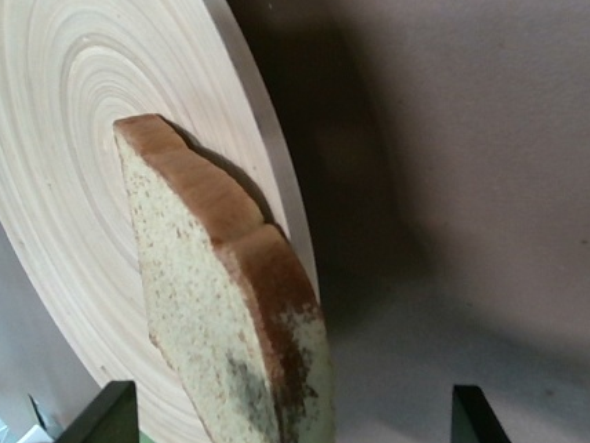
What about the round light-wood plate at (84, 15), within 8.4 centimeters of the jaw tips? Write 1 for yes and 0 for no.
0

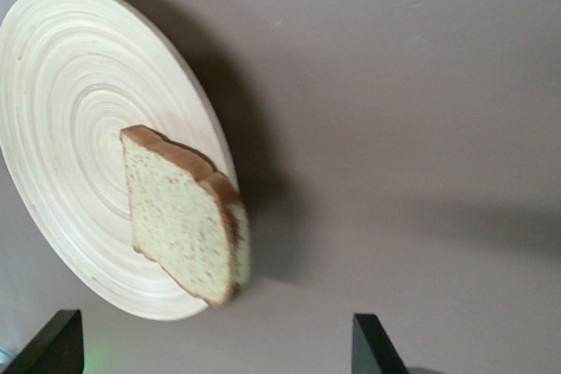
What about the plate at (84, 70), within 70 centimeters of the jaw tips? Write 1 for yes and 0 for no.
1

